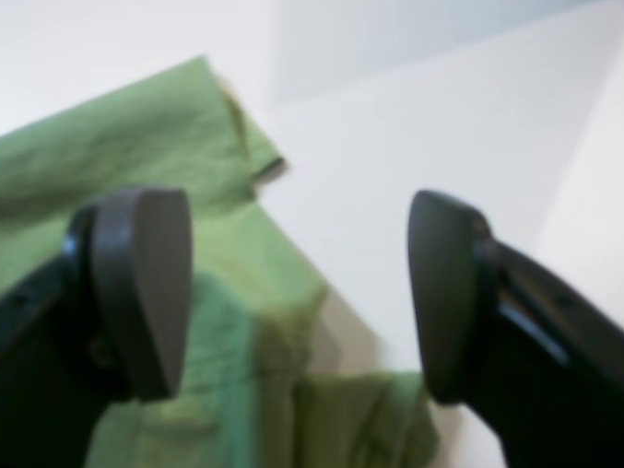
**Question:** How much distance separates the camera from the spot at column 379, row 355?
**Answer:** about 182 mm

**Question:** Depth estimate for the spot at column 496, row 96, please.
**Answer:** about 225 mm

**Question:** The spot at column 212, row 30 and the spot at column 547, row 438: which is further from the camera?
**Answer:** the spot at column 212, row 30

